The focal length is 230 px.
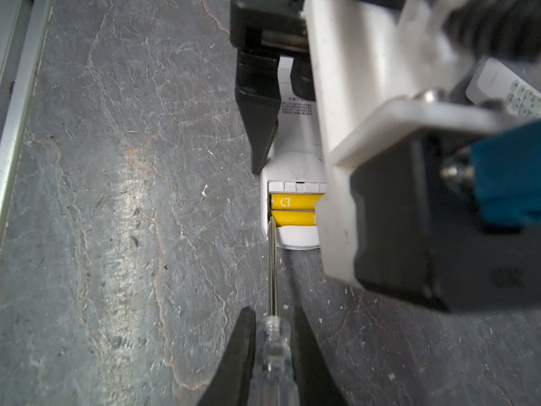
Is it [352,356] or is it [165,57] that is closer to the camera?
[352,356]

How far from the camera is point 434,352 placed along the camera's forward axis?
16.6cm

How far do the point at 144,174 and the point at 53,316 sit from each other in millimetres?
91

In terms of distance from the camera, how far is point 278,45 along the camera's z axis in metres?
0.090

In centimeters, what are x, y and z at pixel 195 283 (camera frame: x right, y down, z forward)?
(-4.9, 4.8, 15.0)

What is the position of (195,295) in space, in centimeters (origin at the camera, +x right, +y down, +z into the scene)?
(-4.8, 5.5, 14.9)

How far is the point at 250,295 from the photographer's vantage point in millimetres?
154

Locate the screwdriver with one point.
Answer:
(272, 274)

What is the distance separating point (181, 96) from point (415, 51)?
17.1 centimetres

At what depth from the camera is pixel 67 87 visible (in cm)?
16.8

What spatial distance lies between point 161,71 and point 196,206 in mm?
111

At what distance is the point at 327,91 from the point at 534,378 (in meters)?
0.262

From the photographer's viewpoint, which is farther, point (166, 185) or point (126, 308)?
point (166, 185)

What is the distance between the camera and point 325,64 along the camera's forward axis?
6.7 centimetres

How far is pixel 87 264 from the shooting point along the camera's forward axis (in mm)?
143

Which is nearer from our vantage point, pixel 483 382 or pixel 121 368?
pixel 121 368

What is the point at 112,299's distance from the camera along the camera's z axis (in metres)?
0.141

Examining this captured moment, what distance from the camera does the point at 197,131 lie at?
176 mm
